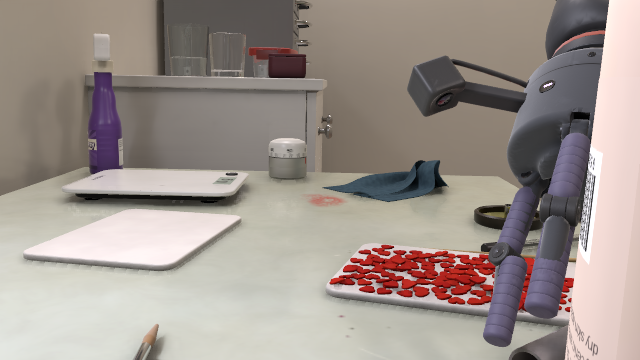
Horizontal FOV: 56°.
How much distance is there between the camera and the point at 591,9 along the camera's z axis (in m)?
0.36

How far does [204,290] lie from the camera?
0.45 meters

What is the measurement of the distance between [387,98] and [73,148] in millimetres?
1198

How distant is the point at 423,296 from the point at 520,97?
15.9cm

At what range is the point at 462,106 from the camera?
81.15 inches

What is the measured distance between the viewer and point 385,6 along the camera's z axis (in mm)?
2014

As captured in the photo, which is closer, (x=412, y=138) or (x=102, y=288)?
(x=102, y=288)

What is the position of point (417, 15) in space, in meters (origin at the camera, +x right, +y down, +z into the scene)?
(0.326, -0.549, 2.016)

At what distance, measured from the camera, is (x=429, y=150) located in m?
2.09

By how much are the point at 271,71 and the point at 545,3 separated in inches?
49.51

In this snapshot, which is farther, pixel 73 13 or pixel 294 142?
pixel 73 13

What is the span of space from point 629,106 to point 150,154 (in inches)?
44.49

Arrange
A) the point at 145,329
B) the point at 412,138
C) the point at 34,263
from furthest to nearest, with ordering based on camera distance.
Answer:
the point at 412,138 > the point at 34,263 > the point at 145,329

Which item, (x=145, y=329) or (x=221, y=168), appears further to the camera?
(x=221, y=168)

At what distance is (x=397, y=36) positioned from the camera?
79.86 inches

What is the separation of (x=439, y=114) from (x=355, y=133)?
294 millimetres

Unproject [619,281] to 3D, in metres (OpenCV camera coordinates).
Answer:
(0.055, 0.019, 0.111)

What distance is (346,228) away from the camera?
649 mm

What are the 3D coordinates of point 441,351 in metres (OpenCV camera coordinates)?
(0.072, 0.101, 0.355)

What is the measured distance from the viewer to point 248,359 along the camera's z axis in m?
0.34

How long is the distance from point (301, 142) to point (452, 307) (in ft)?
1.91

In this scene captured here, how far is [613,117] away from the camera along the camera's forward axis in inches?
4.53

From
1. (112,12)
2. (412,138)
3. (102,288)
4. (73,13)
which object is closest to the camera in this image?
(102,288)
